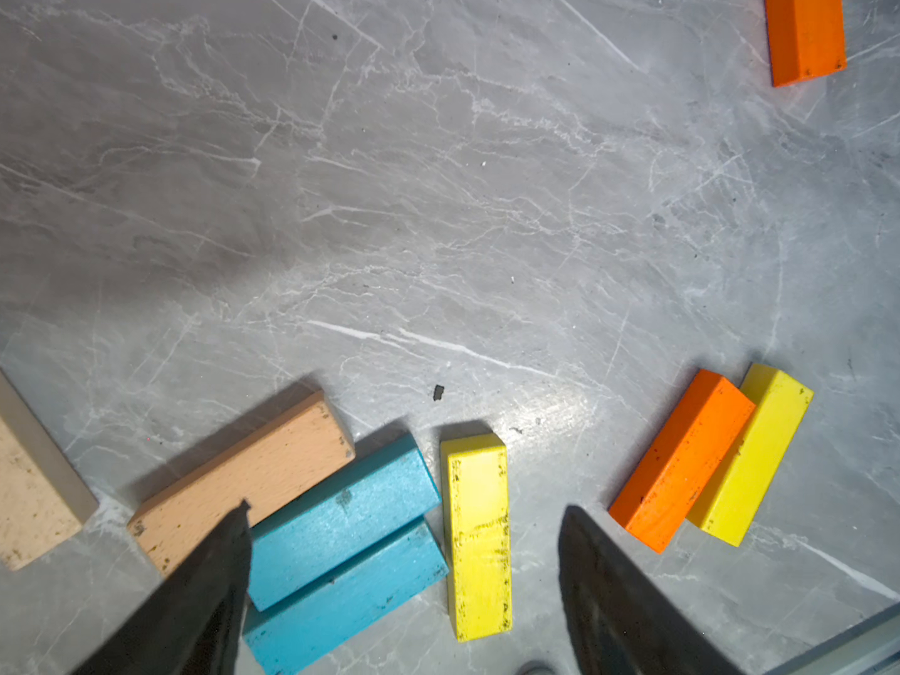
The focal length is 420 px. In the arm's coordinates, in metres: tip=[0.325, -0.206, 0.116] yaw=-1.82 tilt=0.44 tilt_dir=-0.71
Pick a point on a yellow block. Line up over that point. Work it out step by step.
Yellow block: at (476, 535)
Going straight down, the gripper lands at: (364, 392)
Offset right in the picture ≈ 0.051 m
Offset up in the picture ≈ -0.064 m
Picture right, in the arm's axes = (cos(yaw), sin(yaw)) = (cos(-1.82), sin(-1.82)) = (-0.247, -0.969)
Picture up, in the arm's axes = (-sin(yaw), cos(yaw)) = (0.969, -0.247)
Move = offset right · picture right + offset up · picture up = 0.051 · (-0.247, -0.969) + (-0.064) · (0.969, -0.247) = (-0.075, -0.034) m
New position = tip + move = (0.325, -0.206) + (-0.075, -0.034) = (0.250, -0.240) m
Length of the move = √((-0.075)² + (-0.034)²) = 0.082 m
Lined up already (within 0.02 m)? 0.082 ≥ 0.02, so no
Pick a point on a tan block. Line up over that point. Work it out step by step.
Tan block: at (244, 476)
Going straight down, the gripper lands at: (364, 392)
Offset right in the picture ≈ -0.050 m
Offset up in the picture ≈ -0.026 m
Picture right, in the arm's axes = (cos(yaw), sin(yaw)) = (cos(-1.82), sin(-1.82)) = (-0.247, -0.969)
Picture up, in the arm's axes = (-sin(yaw), cos(yaw)) = (0.969, -0.247)
Move = offset right · picture right + offset up · picture up = -0.050 · (-0.247, -0.969) + (-0.026) · (0.969, -0.247) = (-0.013, 0.055) m
New position = tip + move = (0.325, -0.206) + (-0.013, 0.055) = (0.312, -0.151) m
Length of the move = √((-0.013)² + 0.055²) = 0.057 m
Lined up already (within 0.02 m)? 0.057 ≥ 0.02, so no
